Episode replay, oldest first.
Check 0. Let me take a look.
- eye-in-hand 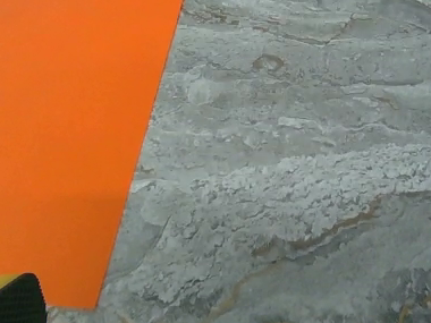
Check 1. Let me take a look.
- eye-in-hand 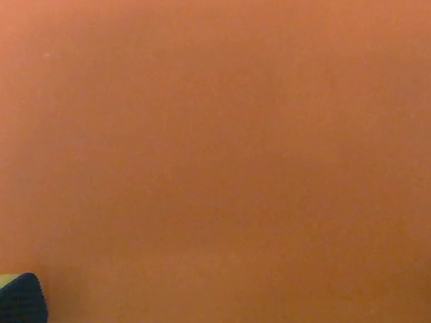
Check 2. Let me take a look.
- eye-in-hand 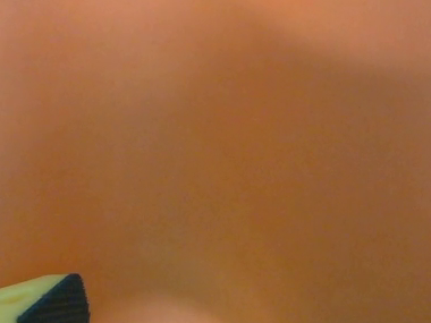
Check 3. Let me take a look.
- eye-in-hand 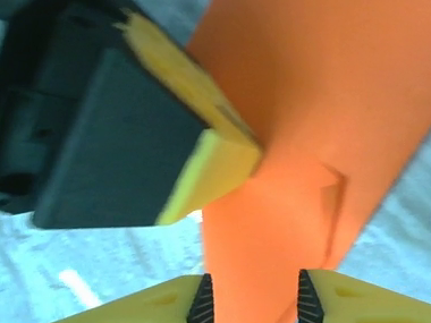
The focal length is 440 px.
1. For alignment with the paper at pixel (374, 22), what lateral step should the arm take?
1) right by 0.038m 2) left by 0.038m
1
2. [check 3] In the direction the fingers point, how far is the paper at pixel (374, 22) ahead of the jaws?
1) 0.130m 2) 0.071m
2
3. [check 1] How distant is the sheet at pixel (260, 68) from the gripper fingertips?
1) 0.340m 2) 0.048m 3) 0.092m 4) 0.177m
2
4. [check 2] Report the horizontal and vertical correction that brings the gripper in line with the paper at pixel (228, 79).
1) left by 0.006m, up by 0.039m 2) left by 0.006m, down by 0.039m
1
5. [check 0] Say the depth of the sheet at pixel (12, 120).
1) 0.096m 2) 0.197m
2
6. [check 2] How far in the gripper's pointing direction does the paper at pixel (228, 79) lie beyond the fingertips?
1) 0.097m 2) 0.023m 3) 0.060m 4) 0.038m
2
